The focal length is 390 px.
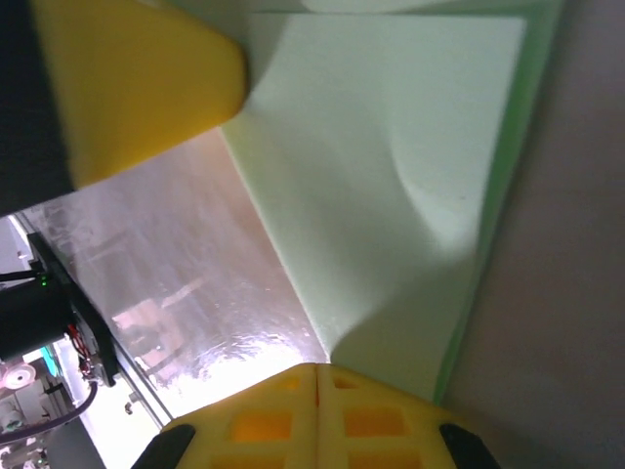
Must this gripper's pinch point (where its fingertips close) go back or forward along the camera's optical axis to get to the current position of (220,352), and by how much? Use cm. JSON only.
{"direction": "forward", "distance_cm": 5.6}

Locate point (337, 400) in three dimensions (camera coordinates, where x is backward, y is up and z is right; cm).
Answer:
(-7.2, -3.0, 0.5)

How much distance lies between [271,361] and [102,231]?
152 mm

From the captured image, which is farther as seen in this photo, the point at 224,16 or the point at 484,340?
the point at 224,16

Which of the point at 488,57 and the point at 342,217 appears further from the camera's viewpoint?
the point at 342,217

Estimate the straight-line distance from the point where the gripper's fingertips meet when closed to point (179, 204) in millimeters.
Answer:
77

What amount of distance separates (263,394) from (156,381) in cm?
19.6

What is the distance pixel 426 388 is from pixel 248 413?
36mm

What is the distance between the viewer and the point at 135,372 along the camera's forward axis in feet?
0.913

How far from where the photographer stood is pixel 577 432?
0.058m

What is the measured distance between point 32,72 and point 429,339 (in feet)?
0.263

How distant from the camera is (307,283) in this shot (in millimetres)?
95

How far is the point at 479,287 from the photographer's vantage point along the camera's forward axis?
62mm

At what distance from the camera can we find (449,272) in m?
0.065

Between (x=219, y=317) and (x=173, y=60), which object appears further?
(x=219, y=317)

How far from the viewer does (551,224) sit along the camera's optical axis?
5.2 centimetres

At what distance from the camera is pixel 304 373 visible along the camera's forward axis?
0.274 feet

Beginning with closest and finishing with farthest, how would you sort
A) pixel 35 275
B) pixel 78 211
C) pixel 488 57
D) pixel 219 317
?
1. pixel 488 57
2. pixel 219 317
3. pixel 78 211
4. pixel 35 275

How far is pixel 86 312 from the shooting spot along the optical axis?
12.44 inches

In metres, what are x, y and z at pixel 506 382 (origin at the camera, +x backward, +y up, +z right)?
(-0.064, -0.024, 0.033)

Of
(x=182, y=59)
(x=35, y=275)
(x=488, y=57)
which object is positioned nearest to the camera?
(x=488, y=57)

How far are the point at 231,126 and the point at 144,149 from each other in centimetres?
2.9

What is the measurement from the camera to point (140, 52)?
65mm

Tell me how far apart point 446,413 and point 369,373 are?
0.024 meters

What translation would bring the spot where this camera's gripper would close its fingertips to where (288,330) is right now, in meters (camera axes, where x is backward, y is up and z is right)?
(-0.015, 0.009, -0.007)

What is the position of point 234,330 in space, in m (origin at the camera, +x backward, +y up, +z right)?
(-0.134, -0.032, -0.027)

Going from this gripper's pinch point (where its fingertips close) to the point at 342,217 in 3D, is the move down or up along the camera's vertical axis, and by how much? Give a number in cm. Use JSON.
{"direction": "up", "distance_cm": 4.0}
